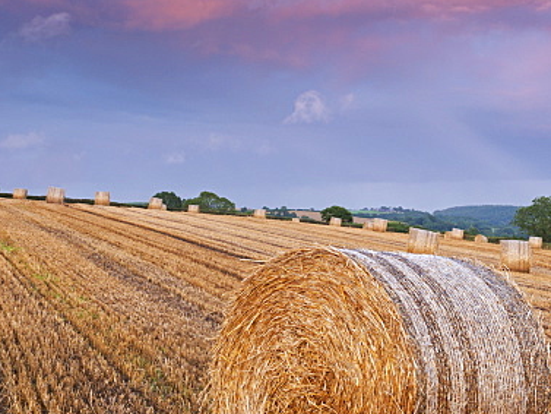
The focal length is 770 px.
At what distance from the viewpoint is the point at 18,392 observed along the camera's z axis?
7.08m

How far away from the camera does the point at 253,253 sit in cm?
2120

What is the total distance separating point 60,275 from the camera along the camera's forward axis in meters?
14.1

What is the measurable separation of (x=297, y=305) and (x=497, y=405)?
1439 millimetres

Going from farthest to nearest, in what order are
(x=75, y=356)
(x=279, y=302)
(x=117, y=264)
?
(x=117, y=264), (x=75, y=356), (x=279, y=302)

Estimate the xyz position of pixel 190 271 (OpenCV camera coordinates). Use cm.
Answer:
(-174, 132, 1605)

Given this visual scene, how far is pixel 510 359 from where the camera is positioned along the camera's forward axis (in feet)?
16.0

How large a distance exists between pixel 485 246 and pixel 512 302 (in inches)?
1195

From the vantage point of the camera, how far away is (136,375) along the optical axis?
7705 millimetres

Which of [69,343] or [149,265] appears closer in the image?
[69,343]

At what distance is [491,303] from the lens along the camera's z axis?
506 centimetres

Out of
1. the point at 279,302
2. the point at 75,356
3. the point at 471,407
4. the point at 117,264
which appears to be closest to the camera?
the point at 471,407

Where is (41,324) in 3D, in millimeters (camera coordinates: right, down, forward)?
(-2955, 1473, 9907)

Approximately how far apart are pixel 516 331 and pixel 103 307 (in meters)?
7.46

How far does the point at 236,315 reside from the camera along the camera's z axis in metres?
5.83

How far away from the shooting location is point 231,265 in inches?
701

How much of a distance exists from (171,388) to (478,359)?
140 inches

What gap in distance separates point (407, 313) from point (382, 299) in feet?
0.59

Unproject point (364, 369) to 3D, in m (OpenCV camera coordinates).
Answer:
(0.55, 0.99, 4.80)

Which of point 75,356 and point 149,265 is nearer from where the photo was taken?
point 75,356

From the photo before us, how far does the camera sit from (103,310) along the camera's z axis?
433 inches

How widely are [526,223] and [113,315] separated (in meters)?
59.7
